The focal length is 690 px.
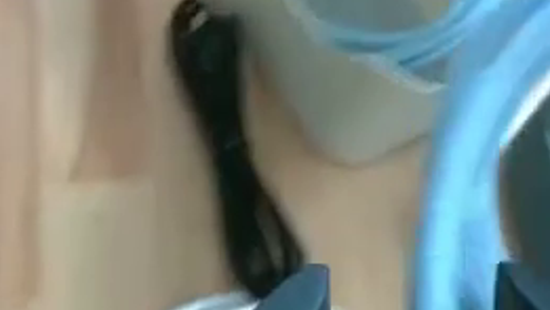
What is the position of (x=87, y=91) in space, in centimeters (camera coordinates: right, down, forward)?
(-8.1, -2.8, 31.7)

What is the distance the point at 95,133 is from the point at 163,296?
0.255 feet

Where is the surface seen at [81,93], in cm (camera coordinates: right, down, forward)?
(-8.3, -2.7, 31.5)

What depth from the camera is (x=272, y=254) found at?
0.295 meters

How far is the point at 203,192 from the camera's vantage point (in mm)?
310

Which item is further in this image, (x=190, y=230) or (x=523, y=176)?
(x=523, y=176)

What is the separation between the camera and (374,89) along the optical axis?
0.975 ft

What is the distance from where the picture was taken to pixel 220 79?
323mm

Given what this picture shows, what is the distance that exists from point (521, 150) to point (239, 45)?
16.6 cm

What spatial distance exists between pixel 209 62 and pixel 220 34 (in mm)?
15

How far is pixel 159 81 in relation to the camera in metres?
0.331

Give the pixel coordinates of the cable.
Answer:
(441, 304)

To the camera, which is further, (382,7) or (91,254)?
(382,7)

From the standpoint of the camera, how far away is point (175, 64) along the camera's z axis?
1.110 ft

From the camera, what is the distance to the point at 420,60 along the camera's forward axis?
32.9 cm

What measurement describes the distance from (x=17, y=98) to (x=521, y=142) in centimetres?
25.4

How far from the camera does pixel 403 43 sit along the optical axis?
0.331 meters

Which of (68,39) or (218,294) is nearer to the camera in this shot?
(218,294)
